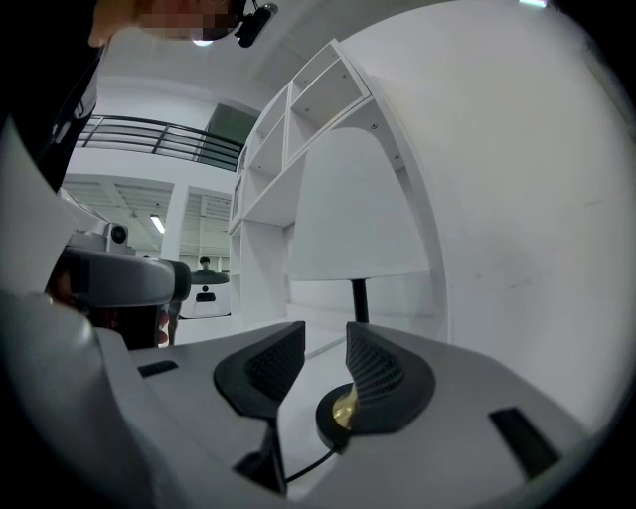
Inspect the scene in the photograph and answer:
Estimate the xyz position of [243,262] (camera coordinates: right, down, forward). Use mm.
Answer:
(-348, 55, 631)

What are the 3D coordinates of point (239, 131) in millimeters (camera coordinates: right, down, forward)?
(-1935, -2846, 2759)

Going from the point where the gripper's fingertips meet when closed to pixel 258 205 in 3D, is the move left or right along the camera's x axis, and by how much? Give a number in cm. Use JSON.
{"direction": "left", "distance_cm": 24.8}

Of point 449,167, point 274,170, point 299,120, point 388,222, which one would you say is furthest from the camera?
point 274,170

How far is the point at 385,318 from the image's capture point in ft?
1.321

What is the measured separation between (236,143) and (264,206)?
10.087ft

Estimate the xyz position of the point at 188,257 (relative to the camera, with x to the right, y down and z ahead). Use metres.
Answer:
(-4.784, 0.257, 4.363)

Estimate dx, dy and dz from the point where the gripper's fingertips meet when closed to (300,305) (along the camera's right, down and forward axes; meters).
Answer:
(-0.091, 0.209, 0.581)

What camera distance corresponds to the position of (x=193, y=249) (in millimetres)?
4278

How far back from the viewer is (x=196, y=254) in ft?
14.473

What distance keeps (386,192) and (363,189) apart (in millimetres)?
22

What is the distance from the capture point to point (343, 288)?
1.734 feet

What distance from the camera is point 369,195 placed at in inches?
4.90

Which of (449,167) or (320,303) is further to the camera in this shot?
(320,303)

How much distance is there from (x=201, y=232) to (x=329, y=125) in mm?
4583

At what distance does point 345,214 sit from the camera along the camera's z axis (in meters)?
0.124

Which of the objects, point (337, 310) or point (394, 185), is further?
point (337, 310)

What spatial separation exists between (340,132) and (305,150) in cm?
22.0

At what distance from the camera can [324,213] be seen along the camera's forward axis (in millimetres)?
131

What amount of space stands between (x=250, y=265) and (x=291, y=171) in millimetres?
458

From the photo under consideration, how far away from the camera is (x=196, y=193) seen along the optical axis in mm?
1940

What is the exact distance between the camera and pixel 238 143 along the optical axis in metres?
2.432

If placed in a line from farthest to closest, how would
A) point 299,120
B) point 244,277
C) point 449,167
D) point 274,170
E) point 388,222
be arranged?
point 274,170, point 244,277, point 299,120, point 449,167, point 388,222

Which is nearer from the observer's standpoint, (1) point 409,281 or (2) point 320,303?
(1) point 409,281

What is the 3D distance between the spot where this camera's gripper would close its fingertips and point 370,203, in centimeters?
10.8

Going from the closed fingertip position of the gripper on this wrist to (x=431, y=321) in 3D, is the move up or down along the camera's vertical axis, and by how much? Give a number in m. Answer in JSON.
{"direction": "down", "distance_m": 0.127}

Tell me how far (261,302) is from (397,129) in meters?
0.759
